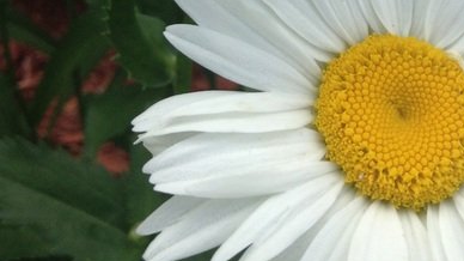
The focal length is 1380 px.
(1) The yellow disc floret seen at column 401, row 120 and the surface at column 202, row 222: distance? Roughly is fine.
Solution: 39 mm
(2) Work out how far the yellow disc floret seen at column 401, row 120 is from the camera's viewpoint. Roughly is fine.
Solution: 233 mm
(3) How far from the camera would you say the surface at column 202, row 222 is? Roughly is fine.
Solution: 214 mm
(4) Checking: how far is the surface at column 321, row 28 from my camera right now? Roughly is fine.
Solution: 233 mm
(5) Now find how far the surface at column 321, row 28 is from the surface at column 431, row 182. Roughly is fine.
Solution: 31 mm
